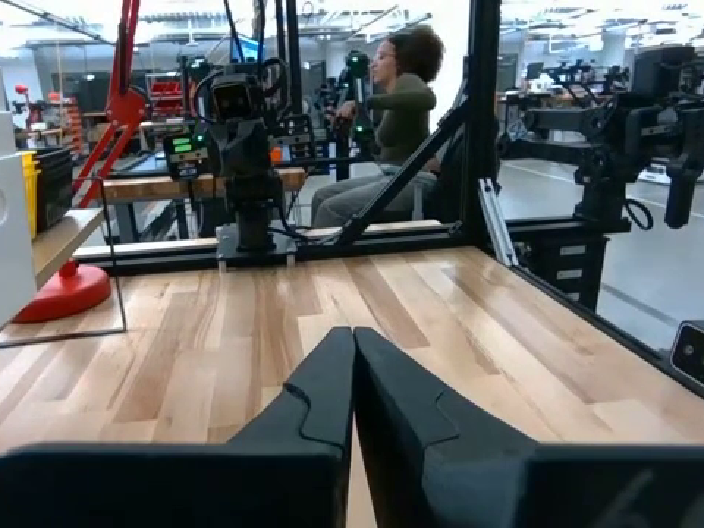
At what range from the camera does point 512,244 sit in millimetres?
735

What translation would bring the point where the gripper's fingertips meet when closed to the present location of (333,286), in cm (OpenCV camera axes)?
(-2.8, 1.1, 54.3)

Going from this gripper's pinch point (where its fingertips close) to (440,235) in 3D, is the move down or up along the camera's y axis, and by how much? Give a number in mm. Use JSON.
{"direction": "up", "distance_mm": 67}

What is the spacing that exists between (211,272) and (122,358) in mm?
258

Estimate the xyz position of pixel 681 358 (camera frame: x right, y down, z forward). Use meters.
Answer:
(0.286, 0.083, 0.433)

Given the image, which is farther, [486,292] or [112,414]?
[486,292]

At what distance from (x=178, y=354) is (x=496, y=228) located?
502 mm

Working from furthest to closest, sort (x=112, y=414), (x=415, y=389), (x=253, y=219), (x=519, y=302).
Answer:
(x=253, y=219)
(x=519, y=302)
(x=112, y=414)
(x=415, y=389)

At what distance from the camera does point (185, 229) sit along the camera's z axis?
2.504 m

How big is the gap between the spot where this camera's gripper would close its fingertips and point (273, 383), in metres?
0.349

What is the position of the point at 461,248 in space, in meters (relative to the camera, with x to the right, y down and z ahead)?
(0.178, -0.025, 0.798)

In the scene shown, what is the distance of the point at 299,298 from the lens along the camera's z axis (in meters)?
0.623

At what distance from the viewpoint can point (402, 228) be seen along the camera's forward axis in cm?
84.1

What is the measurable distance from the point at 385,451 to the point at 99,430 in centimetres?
38.1

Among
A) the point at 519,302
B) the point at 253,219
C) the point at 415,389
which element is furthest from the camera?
the point at 253,219

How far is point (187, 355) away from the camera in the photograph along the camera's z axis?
19.17 inches

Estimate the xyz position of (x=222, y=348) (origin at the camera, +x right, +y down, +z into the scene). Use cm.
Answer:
(-14.0, 9.0, 49.9)

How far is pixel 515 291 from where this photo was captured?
627mm

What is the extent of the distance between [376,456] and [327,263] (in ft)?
2.185

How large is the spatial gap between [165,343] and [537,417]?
0.378 m

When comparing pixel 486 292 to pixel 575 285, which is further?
pixel 575 285

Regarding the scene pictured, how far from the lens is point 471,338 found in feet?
1.677

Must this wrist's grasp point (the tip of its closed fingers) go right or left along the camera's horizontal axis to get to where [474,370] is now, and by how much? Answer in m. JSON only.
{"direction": "right", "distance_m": 0.112}

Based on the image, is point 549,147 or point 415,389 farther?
point 549,147

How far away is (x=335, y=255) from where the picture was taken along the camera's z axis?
77.1 cm

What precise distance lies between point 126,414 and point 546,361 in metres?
0.387

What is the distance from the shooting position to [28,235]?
26.3 centimetres
